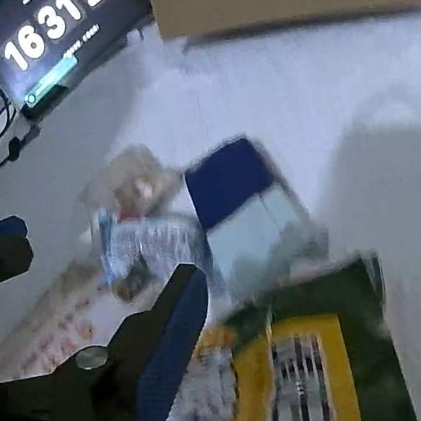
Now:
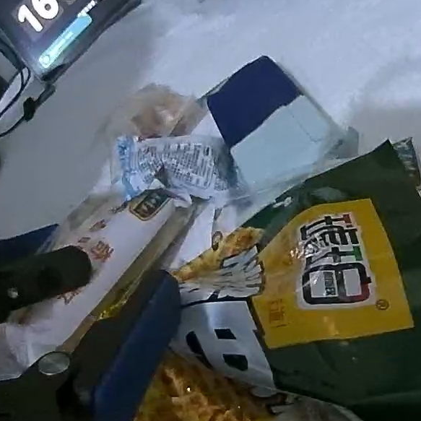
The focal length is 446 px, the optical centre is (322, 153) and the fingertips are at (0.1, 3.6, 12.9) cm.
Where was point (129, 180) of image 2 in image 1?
[109, 263]
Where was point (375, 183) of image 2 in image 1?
[342, 298]
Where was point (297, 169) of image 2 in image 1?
[269, 267]
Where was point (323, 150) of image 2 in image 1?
[295, 248]
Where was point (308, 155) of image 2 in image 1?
[280, 254]
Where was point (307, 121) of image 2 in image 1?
[281, 214]
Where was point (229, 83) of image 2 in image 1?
[207, 163]
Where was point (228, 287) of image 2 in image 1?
[205, 404]
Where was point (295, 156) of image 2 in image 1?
[268, 253]
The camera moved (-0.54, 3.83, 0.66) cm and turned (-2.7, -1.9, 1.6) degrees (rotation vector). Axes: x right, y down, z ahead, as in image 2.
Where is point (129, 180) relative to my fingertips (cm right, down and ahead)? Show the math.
In image 1: (109, 263)
Lens distortion: too large to triangulate
Estimated depth ≈ 21.5 cm
Right of the camera ≈ -10.0 cm
Down from the camera ≈ 1.4 cm
Offset = (right, down, depth) - fingertips = (-10.0, 1.4, 21.5) - (0.1, 3.6, 12.9) = (-10.1, -2.2, 8.6) cm
Between the fingers? no
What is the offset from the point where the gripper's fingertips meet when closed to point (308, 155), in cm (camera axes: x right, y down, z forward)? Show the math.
In image 1: (280, 254)
Lens distortion: small
With the camera's turn undone = (280, 254) rotated by (2.7, 1.9, -1.6) degrees = (298, 233)
Disparity in y = 233 - 155 = 78 px
Pixels from centre = 233 - 153 = 80 px
Depth = (focal length · move down - pixels from centre · move ahead) / disparity = (446 · 3.83 - 80 · 0.66) / 78 = (1708.18 - 52.8) / 78 = 1655.38 / 78 = 21.2 cm
Right of the camera = (x - centre x) · depth / focal length = (308 - 322) · 21.2 / 446 = -0.7 cm
Down from the camera = (y - centre y) · depth / focal length = (155 - 153) · 21.2 / 446 = 0.1 cm
Offset = (right, down, depth) - fingertips = (-0.7, 0.1, 21.2) - (0.1, 3.6, 12.9) = (-0.8, -3.5, 8.3) cm
Between the fingers? no
